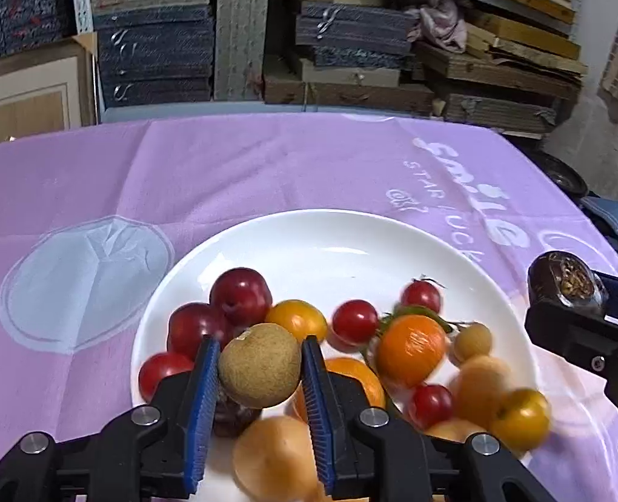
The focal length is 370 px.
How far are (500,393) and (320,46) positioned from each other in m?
1.168

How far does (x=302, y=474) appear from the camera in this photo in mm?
147

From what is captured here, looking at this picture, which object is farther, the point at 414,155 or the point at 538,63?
the point at 538,63

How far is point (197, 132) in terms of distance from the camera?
0.482m

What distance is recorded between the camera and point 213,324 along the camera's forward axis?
201 millimetres

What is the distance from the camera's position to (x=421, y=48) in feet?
3.885

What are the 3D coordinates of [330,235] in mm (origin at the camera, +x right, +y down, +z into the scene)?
(17, -12, 301)

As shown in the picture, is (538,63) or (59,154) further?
(538,63)

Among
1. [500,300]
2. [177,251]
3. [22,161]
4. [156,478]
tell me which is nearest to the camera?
[156,478]

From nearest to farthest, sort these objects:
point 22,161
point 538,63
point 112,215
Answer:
point 112,215
point 22,161
point 538,63

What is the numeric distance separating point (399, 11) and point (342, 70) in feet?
1.057

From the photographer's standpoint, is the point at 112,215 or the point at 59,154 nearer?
the point at 112,215

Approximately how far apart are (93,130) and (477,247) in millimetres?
545

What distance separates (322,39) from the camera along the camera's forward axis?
107.2 cm

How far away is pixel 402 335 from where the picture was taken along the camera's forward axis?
8.03 inches

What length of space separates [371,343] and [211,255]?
12.6 centimetres

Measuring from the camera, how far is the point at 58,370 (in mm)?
204

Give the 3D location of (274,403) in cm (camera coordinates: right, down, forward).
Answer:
(-1.0, 4.9, 11.2)

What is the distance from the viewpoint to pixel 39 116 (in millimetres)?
902

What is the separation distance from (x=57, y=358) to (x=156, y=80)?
112.4 cm

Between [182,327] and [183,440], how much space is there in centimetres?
13.5

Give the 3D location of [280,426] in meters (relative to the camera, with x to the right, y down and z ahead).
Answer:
(-0.011, 0.082, 0.161)

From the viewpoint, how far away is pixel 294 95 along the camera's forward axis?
1.177 m
